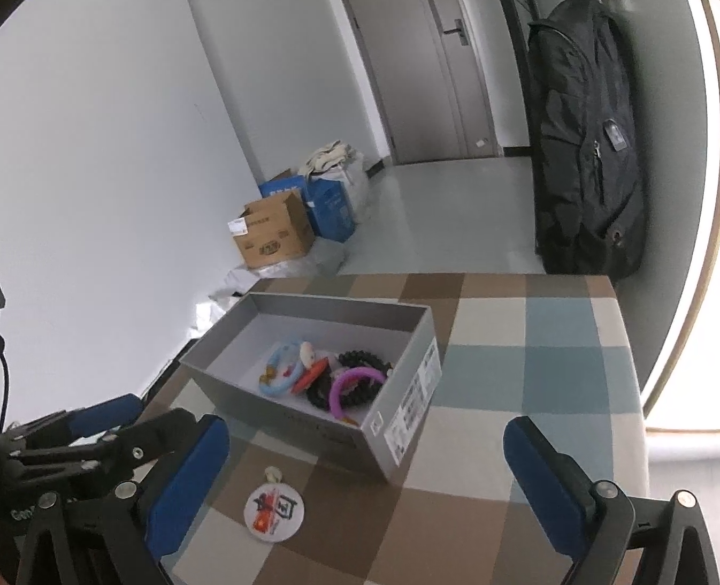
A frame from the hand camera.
Find the depth of the point at 420,327.
Options: 5 centimeters | 9 centimeters | 19 centimeters
Answer:
19 centimeters
What's the distance from my viewpoint to the point at 573,341?
Options: 22 centimeters | 10 centimeters
Answer:
22 centimeters
How far away does the point at 528,213 sit from the point where this was shot?
Options: 281 centimeters | 134 centimeters | 592 centimeters
Answer:
134 centimeters
Which of the point at 443,312 and the point at 474,58 is at the greater distance from the camera?
Options: the point at 474,58 | the point at 443,312
Answer:
the point at 474,58
Could you estimate how far the point at 473,242 is from the camera?
Options: 579 centimeters | 269 centimeters | 1248 centimeters | 125 centimeters
Answer:
125 centimeters
